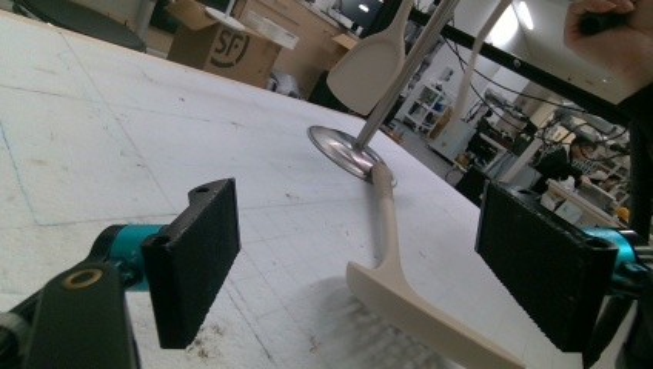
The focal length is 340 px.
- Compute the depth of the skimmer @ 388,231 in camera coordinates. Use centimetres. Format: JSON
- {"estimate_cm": 29.5}
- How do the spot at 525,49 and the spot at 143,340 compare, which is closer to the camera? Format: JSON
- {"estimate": "spot at 143,340"}
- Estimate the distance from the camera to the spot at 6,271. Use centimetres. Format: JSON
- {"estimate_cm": 12.3}
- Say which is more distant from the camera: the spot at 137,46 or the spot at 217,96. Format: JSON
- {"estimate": "spot at 137,46"}
